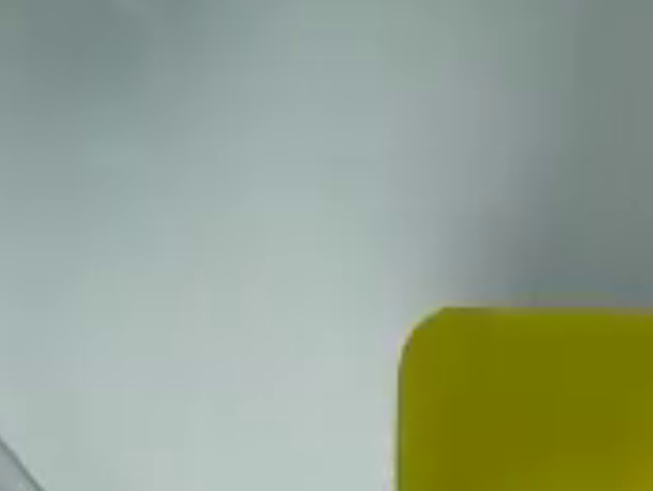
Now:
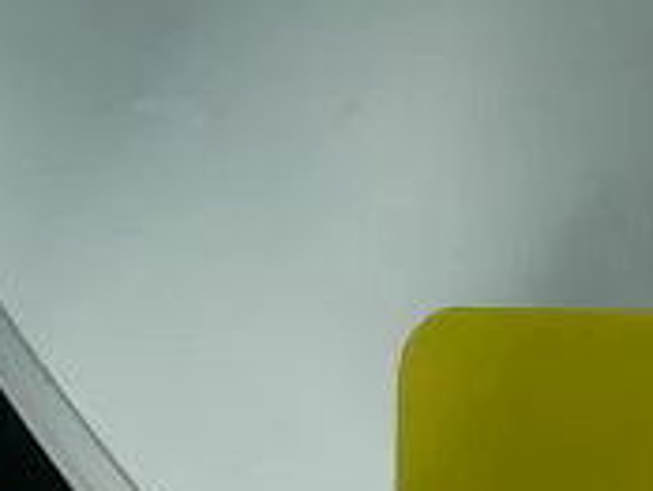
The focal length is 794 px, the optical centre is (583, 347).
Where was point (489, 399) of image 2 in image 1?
moved
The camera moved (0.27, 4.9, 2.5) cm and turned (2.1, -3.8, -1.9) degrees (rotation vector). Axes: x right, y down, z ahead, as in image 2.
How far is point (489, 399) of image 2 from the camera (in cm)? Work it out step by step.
Match in image 1: it moved, so can't triangulate
Depth by eye: about 9.3 cm
